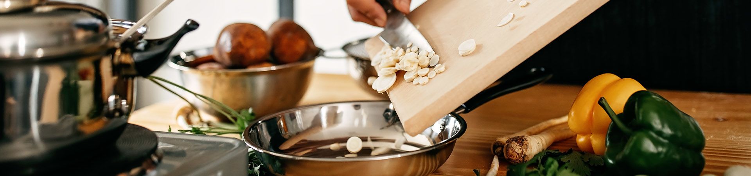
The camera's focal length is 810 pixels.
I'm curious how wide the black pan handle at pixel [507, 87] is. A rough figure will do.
roughly 1 inch

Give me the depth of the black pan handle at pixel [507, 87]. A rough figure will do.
roughly 40 inches

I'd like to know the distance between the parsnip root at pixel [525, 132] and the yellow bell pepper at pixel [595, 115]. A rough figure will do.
roughly 4 inches

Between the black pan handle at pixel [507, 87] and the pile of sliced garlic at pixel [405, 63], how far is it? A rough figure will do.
roughly 7 inches

